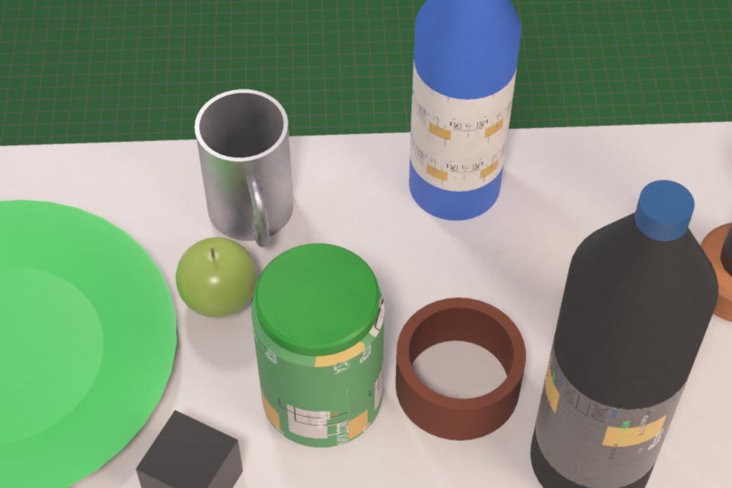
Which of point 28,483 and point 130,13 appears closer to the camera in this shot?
point 28,483

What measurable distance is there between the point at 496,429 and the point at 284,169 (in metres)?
0.255

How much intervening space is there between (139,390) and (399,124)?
1024mm

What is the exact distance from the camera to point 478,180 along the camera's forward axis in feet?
3.595

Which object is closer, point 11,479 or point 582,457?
point 582,457

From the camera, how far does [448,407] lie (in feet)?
3.229

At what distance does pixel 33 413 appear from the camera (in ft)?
3.381

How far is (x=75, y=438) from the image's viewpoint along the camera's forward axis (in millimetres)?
1012

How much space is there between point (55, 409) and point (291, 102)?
1043 mm

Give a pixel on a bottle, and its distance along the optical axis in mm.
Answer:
(624,345), 805 mm

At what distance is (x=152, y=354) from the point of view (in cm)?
104.7

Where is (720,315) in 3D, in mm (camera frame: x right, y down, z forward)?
(272, 55, 1076)

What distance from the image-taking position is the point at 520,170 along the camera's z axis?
116.5cm

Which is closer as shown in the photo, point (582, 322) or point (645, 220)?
point (645, 220)

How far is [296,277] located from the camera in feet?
3.058

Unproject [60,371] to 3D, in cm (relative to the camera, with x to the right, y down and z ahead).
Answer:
(-22.9, 9.6, 105.1)

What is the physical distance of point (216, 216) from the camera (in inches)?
43.80

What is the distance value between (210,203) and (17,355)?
0.189 m
